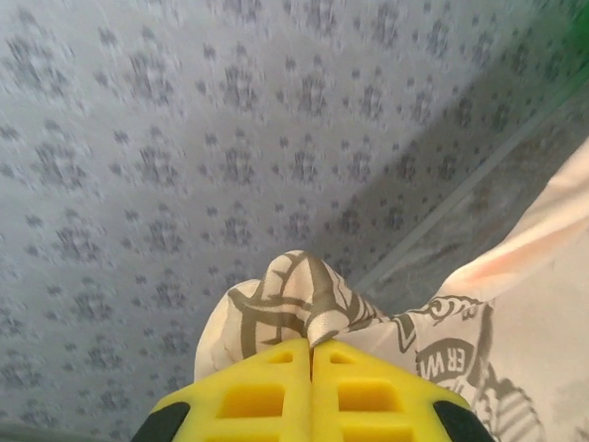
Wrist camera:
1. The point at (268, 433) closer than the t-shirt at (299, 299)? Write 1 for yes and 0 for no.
1
